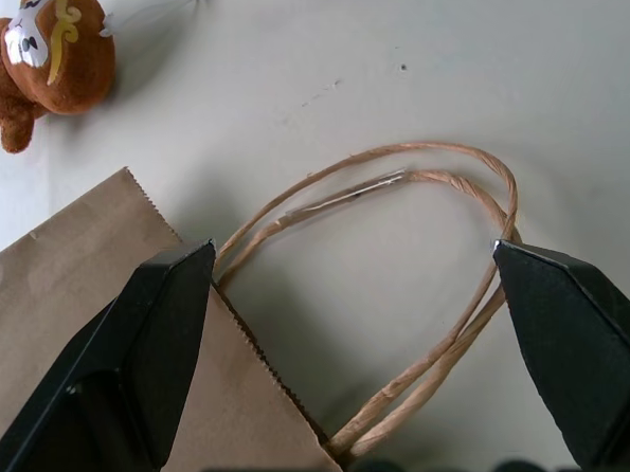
<question>Using depth, how far is the handles at pixel x=428, y=176 from the point at x=189, y=212?
a) 17 cm
b) 10 cm</question>
<answer>b</answer>
<question>which is nearer, the point at x=312, y=357 or the point at x=189, y=212
a) the point at x=312, y=357
b) the point at x=189, y=212</question>
<answer>a</answer>
<question>Please estimate how far the point at x=574, y=448 lies from the point at x=454, y=284.</question>
<answer>6 cm.</answer>
<question>Judging by depth only, is the point at x=328, y=105 nearer to the viewer than the handles at pixel x=428, y=176?
a) Yes
b) No</question>
<answer>b</answer>
<question>Nearer to camera: the point at x=574, y=448, or the point at x=272, y=257?
a) the point at x=272, y=257
b) the point at x=574, y=448</question>
<answer>b</answer>
